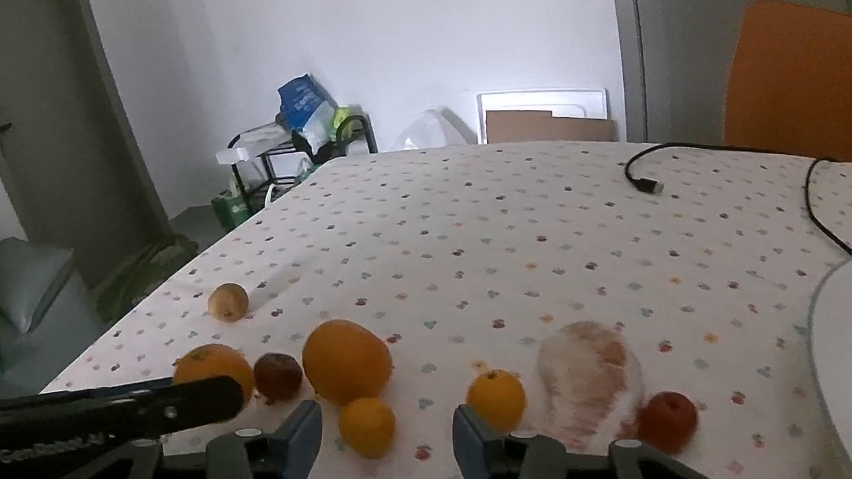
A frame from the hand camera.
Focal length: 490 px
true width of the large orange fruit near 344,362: 4.1 cm.
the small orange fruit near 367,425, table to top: 1.9 cm.
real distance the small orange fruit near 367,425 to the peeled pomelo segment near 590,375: 9.4 cm.
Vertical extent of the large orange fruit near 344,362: 3.7 cm.
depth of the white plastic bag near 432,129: 158.1 cm.
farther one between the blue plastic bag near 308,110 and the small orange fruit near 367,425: The blue plastic bag.
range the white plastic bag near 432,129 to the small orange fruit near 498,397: 152.7 cm.
